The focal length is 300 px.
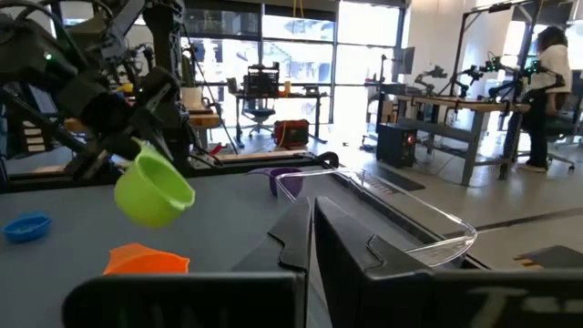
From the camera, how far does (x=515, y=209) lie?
2881mm

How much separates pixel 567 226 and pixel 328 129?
349.5cm

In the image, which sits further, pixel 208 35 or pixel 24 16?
pixel 208 35

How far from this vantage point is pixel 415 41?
456.3 centimetres

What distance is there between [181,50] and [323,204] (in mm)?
709

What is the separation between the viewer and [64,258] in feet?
1.32

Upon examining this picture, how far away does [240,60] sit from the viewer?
4.86 meters

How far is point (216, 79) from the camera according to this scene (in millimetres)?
4851

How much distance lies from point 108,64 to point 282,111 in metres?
4.80

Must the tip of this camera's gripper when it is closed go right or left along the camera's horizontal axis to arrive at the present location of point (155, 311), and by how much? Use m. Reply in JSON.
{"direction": "left", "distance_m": 0.027}

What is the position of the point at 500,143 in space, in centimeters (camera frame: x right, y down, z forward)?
(272.7, -28.0, 382.9)

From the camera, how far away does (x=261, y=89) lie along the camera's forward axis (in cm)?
467.2

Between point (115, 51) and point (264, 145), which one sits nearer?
point (115, 51)

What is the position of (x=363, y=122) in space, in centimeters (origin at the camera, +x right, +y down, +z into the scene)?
(132.8, -77.0, 539.7)

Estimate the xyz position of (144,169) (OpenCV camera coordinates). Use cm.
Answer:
(-16.0, 0.5, 32.5)

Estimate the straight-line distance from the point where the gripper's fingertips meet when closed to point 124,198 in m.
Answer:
0.26

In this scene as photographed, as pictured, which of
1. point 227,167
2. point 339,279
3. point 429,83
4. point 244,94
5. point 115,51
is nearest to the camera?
point 339,279

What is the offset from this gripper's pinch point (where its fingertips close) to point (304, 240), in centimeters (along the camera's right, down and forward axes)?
(-0.7, 0.0, -3.7)

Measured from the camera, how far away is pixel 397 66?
452.5 centimetres

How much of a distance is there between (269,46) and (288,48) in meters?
0.32

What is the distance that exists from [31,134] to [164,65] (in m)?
1.58

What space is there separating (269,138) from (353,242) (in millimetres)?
5156

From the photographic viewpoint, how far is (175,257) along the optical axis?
313 mm

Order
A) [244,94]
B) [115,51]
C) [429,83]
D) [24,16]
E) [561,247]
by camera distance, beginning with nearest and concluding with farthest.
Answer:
[24,16]
[115,51]
[561,247]
[429,83]
[244,94]

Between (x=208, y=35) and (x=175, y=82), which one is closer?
(x=175, y=82)

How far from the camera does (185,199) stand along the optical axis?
13.66 inches

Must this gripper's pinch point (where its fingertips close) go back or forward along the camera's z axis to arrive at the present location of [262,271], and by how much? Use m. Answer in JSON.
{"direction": "back", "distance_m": 0.051}
